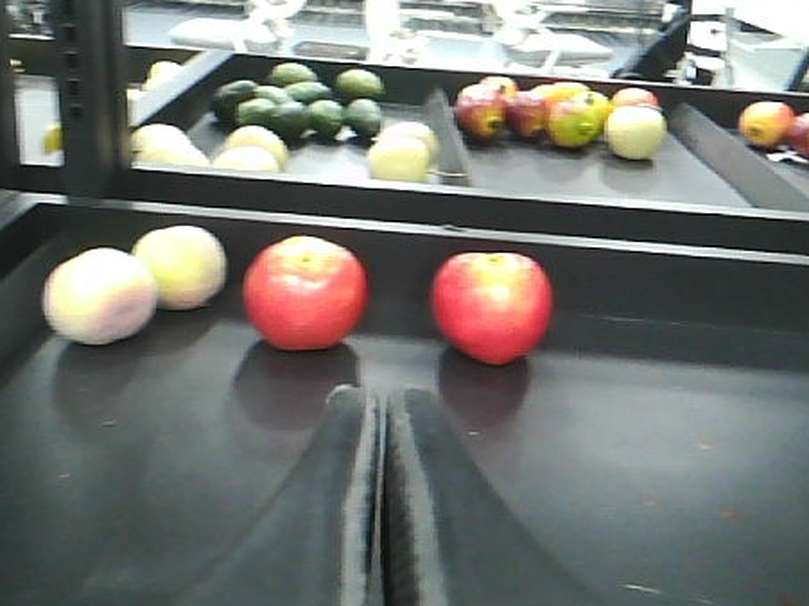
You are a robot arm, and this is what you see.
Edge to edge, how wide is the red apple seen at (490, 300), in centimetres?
9.7 cm
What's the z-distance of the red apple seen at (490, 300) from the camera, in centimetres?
70.5 cm
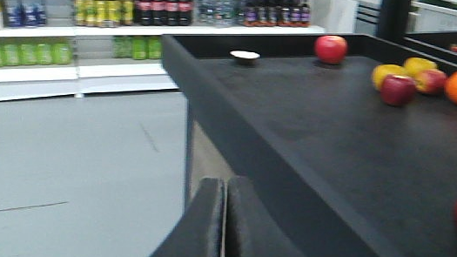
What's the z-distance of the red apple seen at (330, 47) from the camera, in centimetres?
131.9 cm
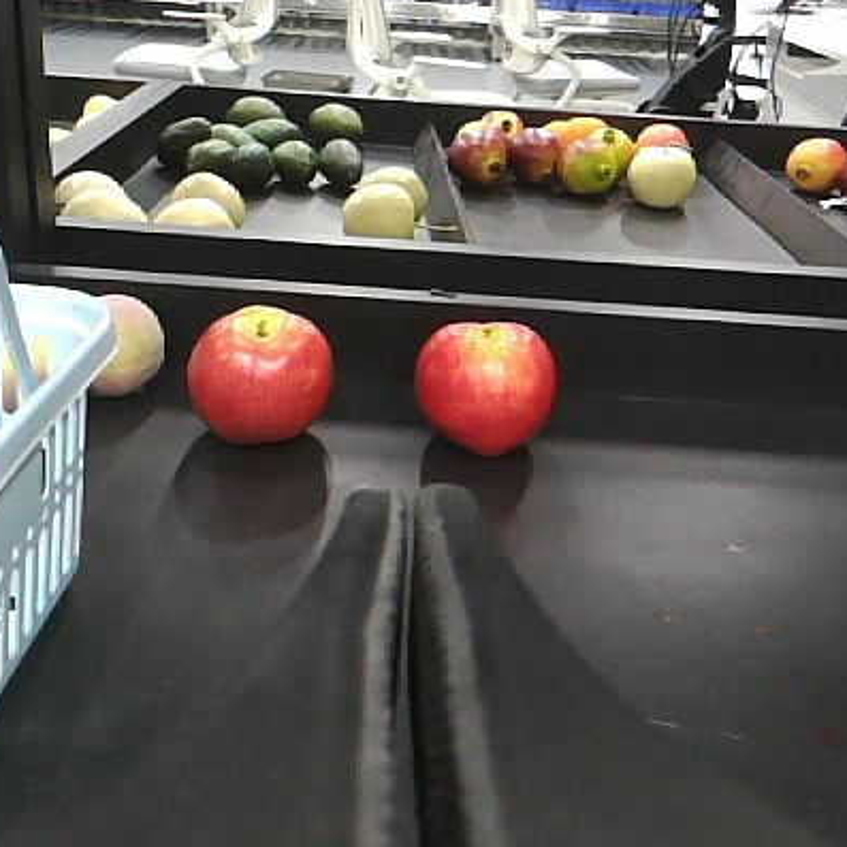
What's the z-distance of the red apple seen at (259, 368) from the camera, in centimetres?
68.9 cm
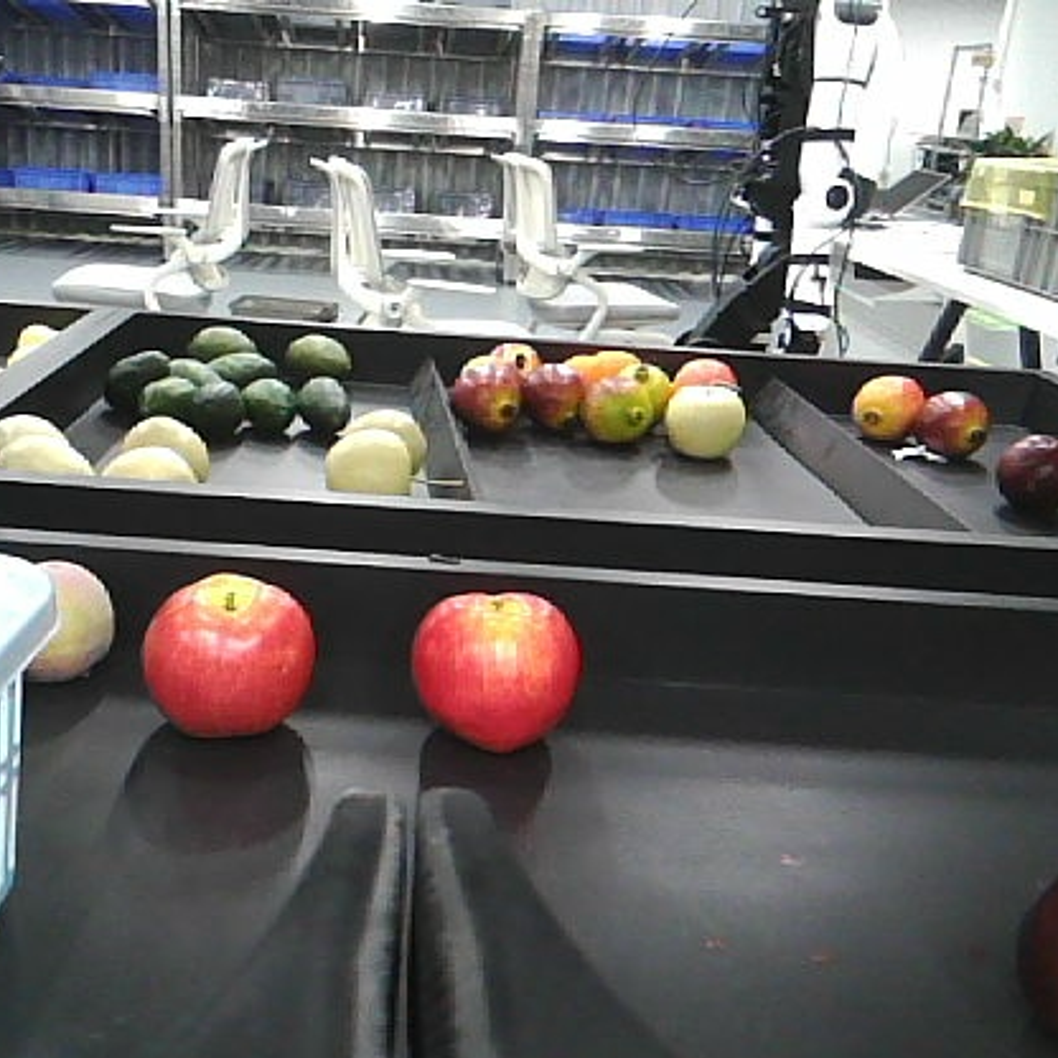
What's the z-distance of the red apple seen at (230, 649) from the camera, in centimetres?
69.3 cm
